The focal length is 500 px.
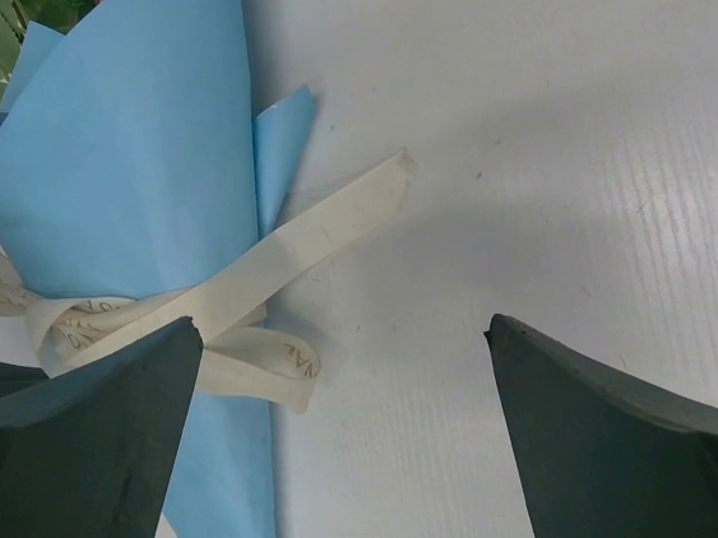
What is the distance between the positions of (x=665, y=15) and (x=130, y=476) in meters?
0.24

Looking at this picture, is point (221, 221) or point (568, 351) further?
point (221, 221)

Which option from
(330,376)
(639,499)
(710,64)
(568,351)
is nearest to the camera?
(639,499)

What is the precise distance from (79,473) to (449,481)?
0.21m

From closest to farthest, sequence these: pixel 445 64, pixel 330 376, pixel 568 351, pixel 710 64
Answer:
pixel 568 351
pixel 710 64
pixel 445 64
pixel 330 376

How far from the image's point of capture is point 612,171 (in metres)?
0.21

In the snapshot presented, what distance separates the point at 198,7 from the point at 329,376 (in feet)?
0.64

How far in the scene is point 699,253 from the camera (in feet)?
0.68

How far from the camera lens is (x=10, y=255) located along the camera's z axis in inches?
10.66

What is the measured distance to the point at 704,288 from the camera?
0.21 meters

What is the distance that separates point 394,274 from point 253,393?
0.307 feet

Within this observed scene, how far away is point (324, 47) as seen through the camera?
25.6 cm

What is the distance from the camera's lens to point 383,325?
26.4 cm

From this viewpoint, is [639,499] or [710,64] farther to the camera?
[710,64]

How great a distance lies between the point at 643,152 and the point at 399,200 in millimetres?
107

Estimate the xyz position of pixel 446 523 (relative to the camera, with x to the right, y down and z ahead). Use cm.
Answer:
(4.7, 13.4, 26.5)

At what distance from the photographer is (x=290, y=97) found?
10.00 inches

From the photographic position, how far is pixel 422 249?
0.822ft

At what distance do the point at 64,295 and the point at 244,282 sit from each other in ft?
0.32

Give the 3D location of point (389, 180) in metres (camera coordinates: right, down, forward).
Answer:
(0.015, -0.045, 0.252)

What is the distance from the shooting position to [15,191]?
0.810 ft

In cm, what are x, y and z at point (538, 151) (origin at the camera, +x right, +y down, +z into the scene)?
(8.0, -5.3, 22.4)

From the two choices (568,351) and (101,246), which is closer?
(568,351)
